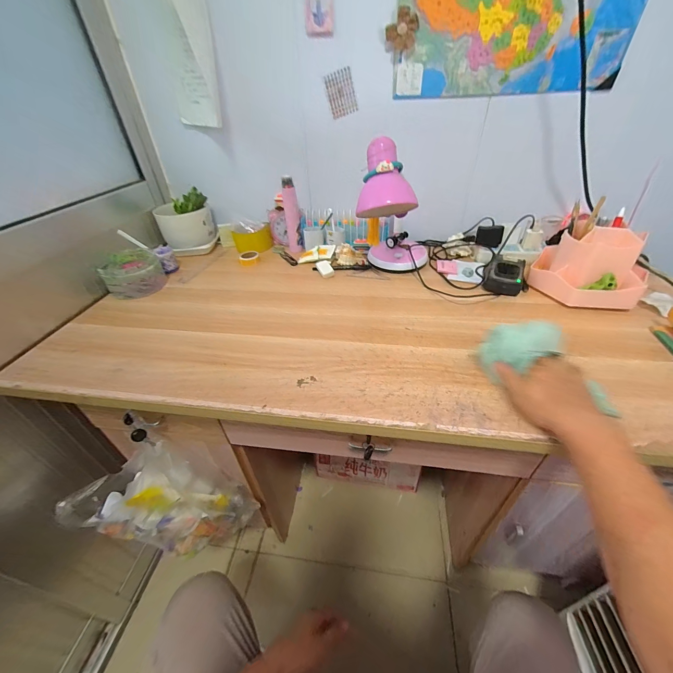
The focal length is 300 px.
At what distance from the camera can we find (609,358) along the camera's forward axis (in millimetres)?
452

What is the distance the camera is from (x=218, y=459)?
601mm

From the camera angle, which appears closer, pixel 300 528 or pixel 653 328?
pixel 653 328

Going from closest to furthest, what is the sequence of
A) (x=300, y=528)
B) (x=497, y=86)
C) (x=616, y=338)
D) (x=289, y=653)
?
(x=289, y=653), (x=616, y=338), (x=497, y=86), (x=300, y=528)

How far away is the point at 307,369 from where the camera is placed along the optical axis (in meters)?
0.469

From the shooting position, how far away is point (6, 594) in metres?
0.612

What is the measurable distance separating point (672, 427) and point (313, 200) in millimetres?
783

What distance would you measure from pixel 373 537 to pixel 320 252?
87.2 centimetres

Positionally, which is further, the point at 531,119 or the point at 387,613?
the point at 387,613

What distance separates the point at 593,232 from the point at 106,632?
1390 mm

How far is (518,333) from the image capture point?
17.14 inches

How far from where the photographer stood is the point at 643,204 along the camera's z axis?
2.340 ft

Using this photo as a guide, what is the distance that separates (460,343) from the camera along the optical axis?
0.501 m

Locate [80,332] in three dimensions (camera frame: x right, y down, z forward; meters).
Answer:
(-0.467, -0.007, 0.552)

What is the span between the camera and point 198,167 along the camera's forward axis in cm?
77.2

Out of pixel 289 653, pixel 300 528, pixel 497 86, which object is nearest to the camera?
pixel 289 653

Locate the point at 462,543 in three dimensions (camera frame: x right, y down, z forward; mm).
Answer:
(319, 522, 763)

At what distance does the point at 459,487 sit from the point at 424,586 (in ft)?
0.908

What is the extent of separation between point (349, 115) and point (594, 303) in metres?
0.635

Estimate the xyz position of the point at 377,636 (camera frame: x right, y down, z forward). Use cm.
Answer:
(10.2, 74.1, 74.6)

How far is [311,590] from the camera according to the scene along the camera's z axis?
31.42 inches

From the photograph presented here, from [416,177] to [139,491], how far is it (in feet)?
2.939
